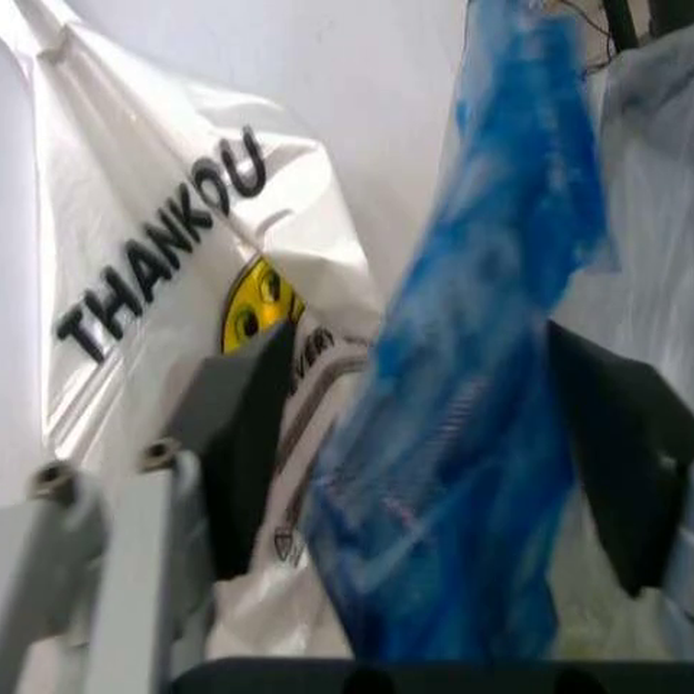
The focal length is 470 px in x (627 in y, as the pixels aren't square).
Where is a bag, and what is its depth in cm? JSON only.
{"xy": [197, 227], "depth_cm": 36.8}
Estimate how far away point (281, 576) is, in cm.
40.1
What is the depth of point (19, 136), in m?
0.31
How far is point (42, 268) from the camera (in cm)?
30.8
